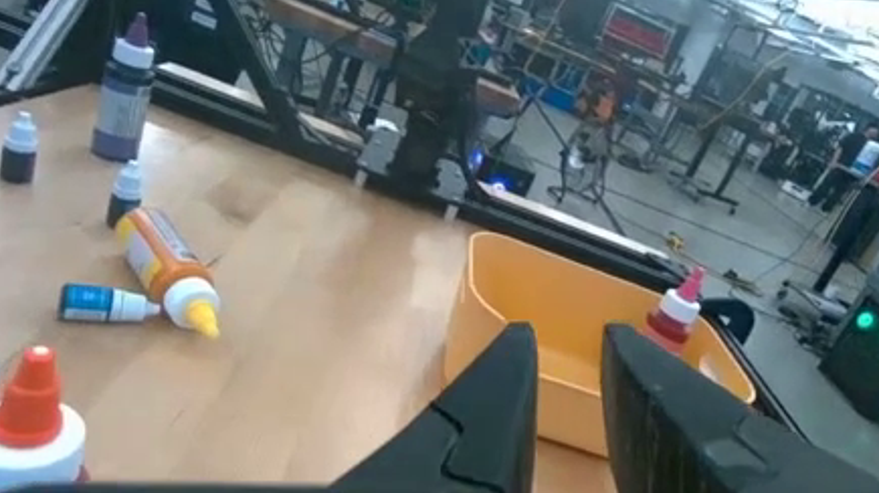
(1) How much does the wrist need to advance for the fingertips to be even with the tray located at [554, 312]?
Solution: 362 millimeters
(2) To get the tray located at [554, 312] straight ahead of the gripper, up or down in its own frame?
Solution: down
